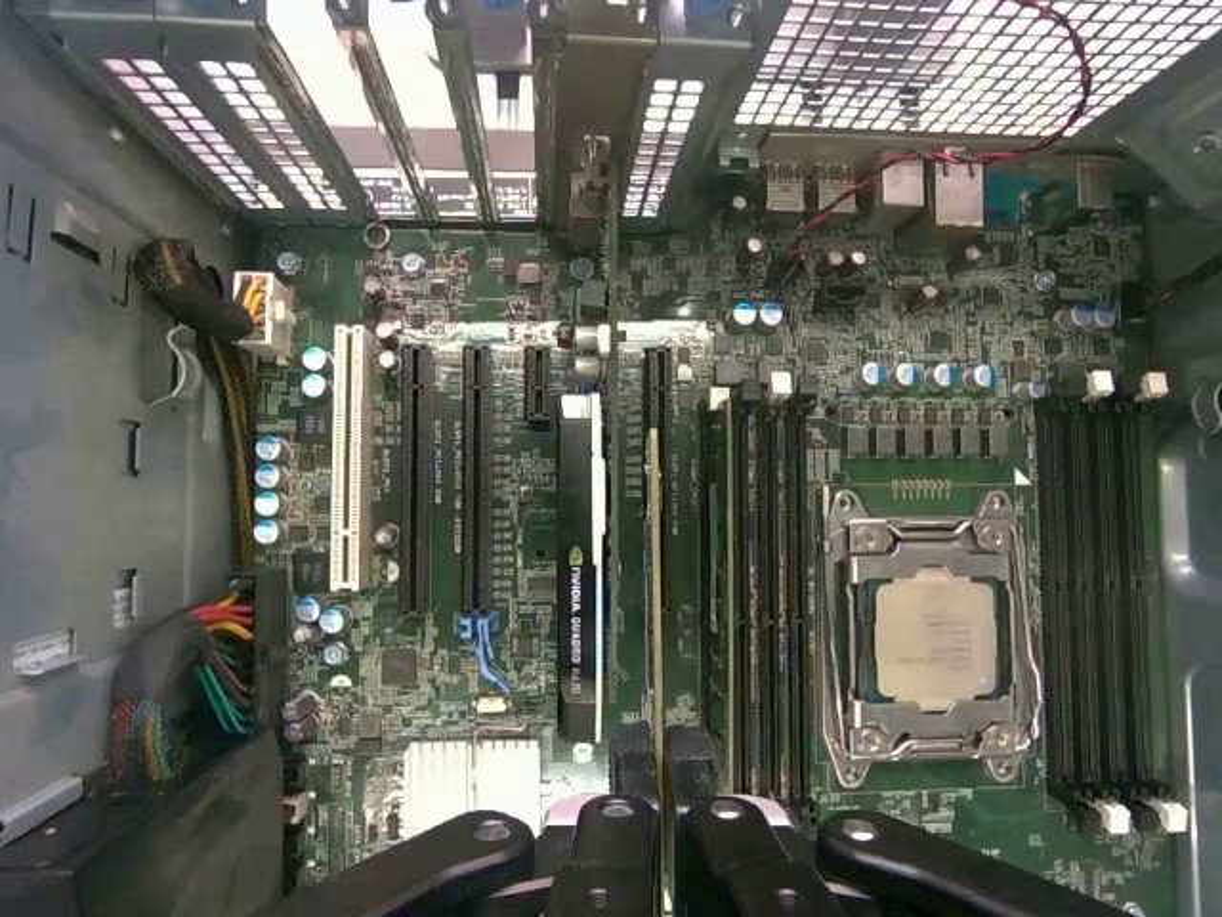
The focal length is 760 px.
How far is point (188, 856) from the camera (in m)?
0.170
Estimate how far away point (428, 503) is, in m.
0.254
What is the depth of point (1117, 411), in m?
0.270
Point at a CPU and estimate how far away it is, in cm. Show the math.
Pixel: (936, 639)
Edge pixels: (936, 570), (936, 709)
Size in the image = 709 - 570 = 139 px
Actual size ≈ 4.8 cm
Depth = focal length * actual size / size in the image = 760 * 4.8 / 139 = 26.2 cm
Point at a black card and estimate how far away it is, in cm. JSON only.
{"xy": [583, 574], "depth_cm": 19.0}
